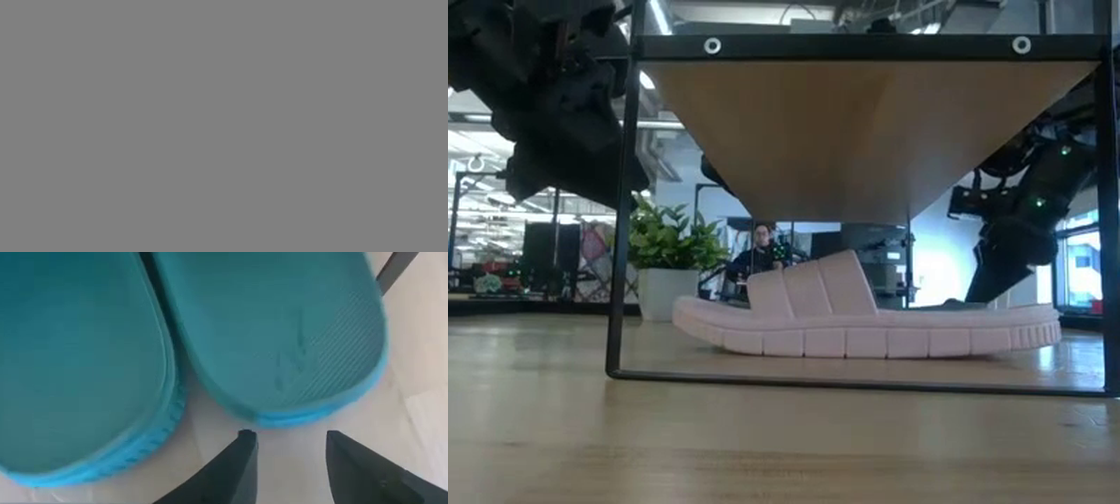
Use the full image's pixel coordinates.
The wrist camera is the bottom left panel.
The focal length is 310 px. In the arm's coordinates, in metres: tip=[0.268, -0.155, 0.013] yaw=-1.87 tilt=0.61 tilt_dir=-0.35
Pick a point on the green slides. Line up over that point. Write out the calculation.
Green slides: at (269, 325)
Where the gripper would land: (282, 457)
Gap right in the image ≈ -0.007 m
Gap up in the image ≈ 0.048 m
Image right, in the arm's axes = (cos(yaw), sin(yaw)) = (cos(-1.87), sin(-1.87)) = (-0.295, -0.956)
Image up, in the arm's axes = (-sin(yaw), cos(yaw)) = (0.956, -0.295)
Move = gap right × image right + gap up × image up = -0.007 × (-0.295, -0.956) + 0.048 × (0.956, -0.295) = (0.048, -0.007) m
Target = tip + move = (0.268, -0.155) + (0.048, -0.007) = (0.316, -0.162) m
Distance to move = √(0.048² + (-0.007)²) = 0.049 m
Already lined up (within 0.02 m)? 0.049 ≥ 0.02, so no
